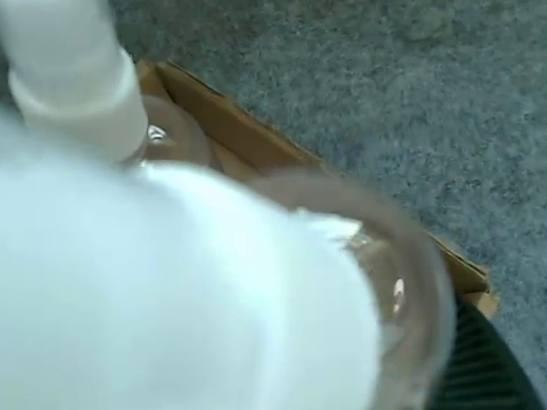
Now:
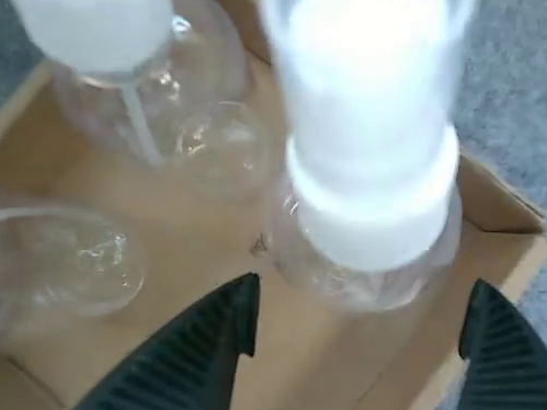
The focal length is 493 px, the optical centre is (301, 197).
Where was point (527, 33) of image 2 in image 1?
[479, 131]
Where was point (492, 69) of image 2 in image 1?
[451, 162]
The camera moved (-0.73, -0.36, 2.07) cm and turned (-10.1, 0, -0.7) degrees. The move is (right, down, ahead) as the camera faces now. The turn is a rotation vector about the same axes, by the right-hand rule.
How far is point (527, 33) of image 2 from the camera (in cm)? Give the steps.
Match in image 1: (479, 131)
Lens distortion: small
Without the rotation = (479, 131) rotated by (10.1, 0, 0.7) degrees = (488, 42)
Disparity in x = 488 - 527 = -39 px
Pixels from centre = 488 - 301 = 187 px
Depth = (focal length · move right - pixels from centre · move ahead) / disparity = (493 · (-0.73) - 187 · 2.07) / (-39) = (-359.89 - 387.09) / (-39) = -746.98 / (-39) = 19.2 cm
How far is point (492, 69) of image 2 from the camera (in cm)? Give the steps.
Match in image 1: (451, 162)
Lens distortion: small
Without the rotation = (451, 162) rotated by (10.1, 0, 0.7) degrees = (456, 75)
Disparity in x = 456 - 492 = -36 px
Pixels from centre = 456 - 301 = 155 px
Depth = (focal length · move right - pixels from centre · move ahead) / disparity = (493 · (-0.73) - 155 · 2.07) / (-36) = (-359.89 - 320.85) / (-36) = -680.74 / (-36) = 18.9 cm
